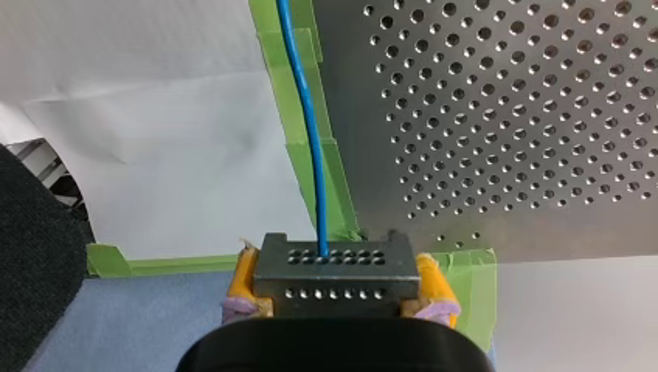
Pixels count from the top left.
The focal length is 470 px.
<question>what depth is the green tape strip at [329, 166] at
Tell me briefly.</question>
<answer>The green tape strip at [329, 166] sits 392 millimeters from the camera.</answer>
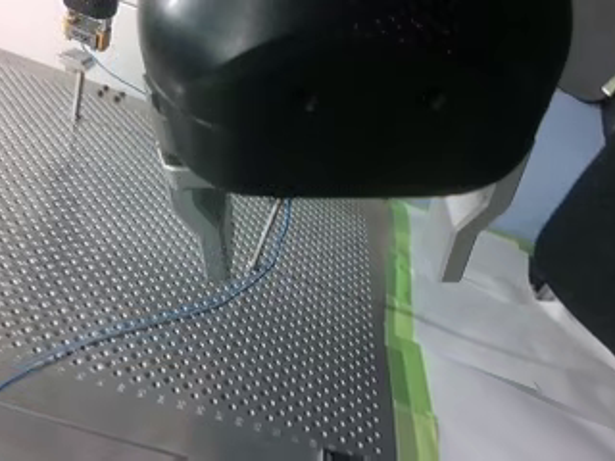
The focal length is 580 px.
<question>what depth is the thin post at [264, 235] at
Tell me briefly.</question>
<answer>The thin post at [264, 235] sits 755 millimeters from the camera.</answer>
